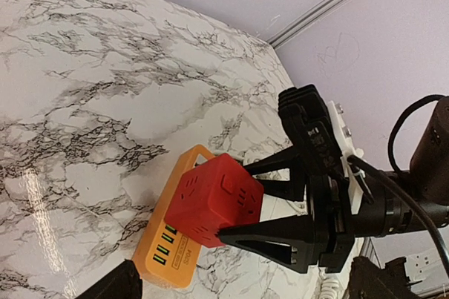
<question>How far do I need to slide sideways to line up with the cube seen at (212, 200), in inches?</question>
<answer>1 inch to the left</answer>
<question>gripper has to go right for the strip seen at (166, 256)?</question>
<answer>nope</answer>
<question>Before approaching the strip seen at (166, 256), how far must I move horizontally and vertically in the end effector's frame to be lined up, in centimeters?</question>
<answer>7 centimeters left and 8 centimeters down</answer>
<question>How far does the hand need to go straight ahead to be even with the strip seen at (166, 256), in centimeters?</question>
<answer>7 centimeters</answer>
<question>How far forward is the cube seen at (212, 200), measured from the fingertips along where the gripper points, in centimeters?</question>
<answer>8 centimeters</answer>
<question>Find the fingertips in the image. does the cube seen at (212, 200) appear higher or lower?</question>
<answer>higher</answer>
